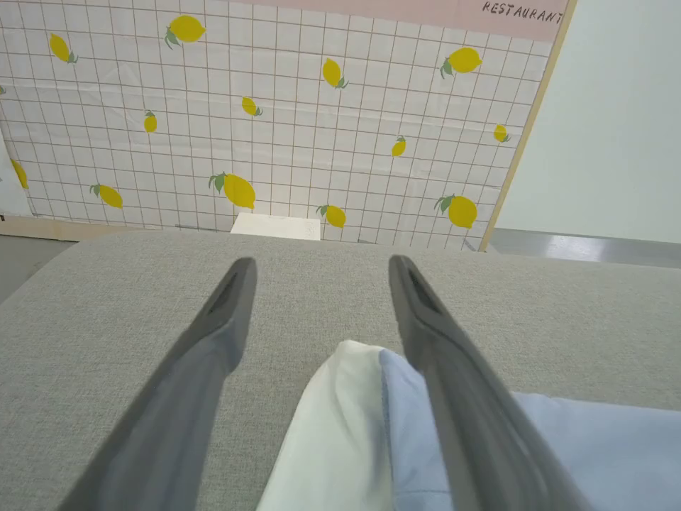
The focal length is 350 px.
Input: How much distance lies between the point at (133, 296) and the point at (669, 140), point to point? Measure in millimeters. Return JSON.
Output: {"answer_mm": 1457}
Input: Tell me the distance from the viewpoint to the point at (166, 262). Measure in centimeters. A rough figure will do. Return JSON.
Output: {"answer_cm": 34}
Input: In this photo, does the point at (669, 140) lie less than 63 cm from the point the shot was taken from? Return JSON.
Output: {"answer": false}
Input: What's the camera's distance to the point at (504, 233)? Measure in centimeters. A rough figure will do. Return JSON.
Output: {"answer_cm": 121}
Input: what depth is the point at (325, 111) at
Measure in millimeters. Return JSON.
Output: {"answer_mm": 791}
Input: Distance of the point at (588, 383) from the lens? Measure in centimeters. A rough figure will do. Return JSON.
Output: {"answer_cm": 27}
